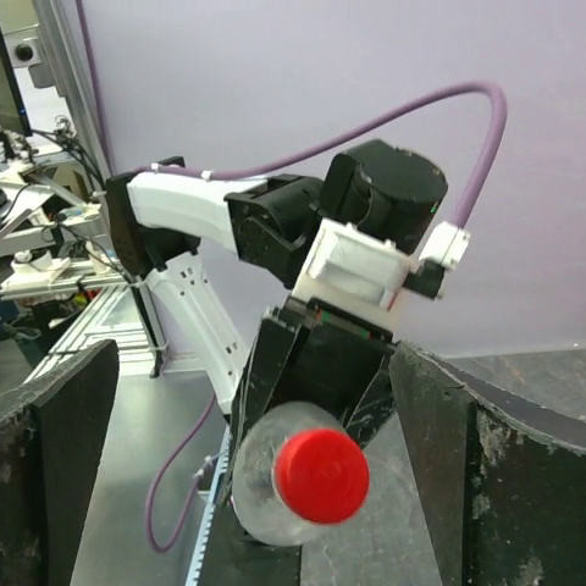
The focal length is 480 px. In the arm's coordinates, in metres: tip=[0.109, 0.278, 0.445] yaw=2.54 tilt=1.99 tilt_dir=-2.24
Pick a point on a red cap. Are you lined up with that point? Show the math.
Red cap: at (320, 469)
Going straight down, the gripper lands at: (275, 456)
Offset right in the picture ≈ 0.015 m
Offset up in the picture ≈ -0.009 m
Picture right, in the arm's axes = (cos(yaw), sin(yaw)) = (cos(2.54), sin(2.54)) = (-0.824, 0.566)
Picture up, in the arm's axes = (-sin(yaw), cos(yaw)) = (-0.566, -0.824)
Move = offset right × picture right + offset up × picture up = 0.015 × (-0.824, 0.566) + (-0.009) × (-0.566, -0.824) = (-0.007, 0.016) m
New position = tip + move = (0.109, 0.278) + (-0.007, 0.016) = (0.102, 0.294) m
Length of the move = √((-0.007)² + 0.016²) = 0.017 m
Lined up (within 0.02 m)? 0.017 < 0.02, so yes
